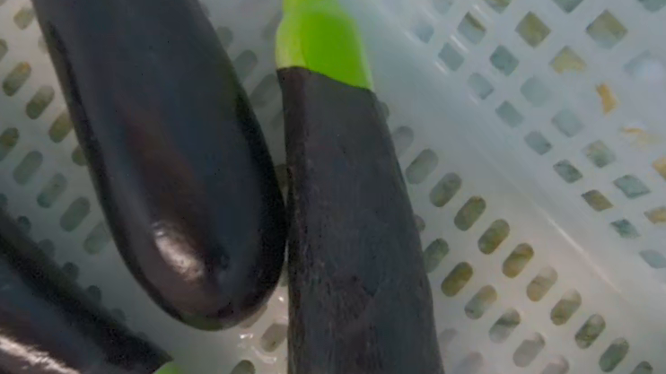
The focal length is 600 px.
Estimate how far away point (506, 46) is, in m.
0.145
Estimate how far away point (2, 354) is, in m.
0.148
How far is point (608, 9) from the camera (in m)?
0.119
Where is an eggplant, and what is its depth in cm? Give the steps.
Pixel: (170, 135)
Opposite edges: (49, 55), (199, 3)
Apparent size = √((199 − 49)² + (55 − 3)²) = 159 px
Real size ≈ 3.7 cm
Distance = focal length × real size ÷ apparent size = 600 × 3.7 ÷ 159 = 14.0 cm
